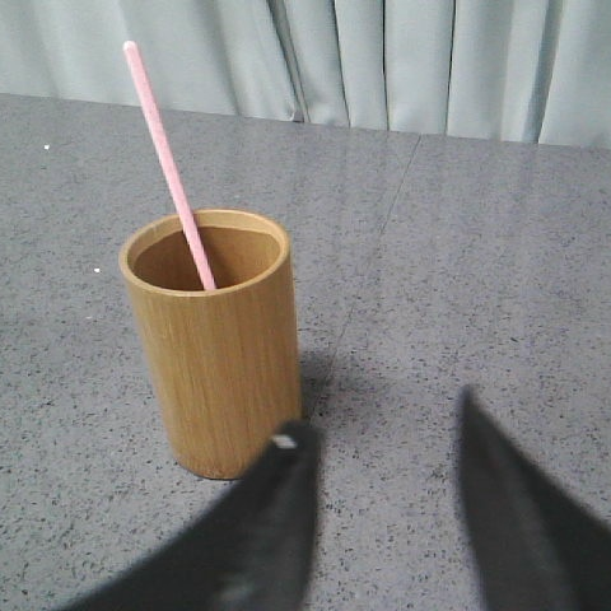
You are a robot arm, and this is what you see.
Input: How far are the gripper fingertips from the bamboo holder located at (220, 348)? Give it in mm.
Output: 200 millimeters, roughly.
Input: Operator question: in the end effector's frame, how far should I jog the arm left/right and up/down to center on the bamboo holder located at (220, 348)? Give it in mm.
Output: You'd move 77 millimeters to the left and 61 millimeters down.
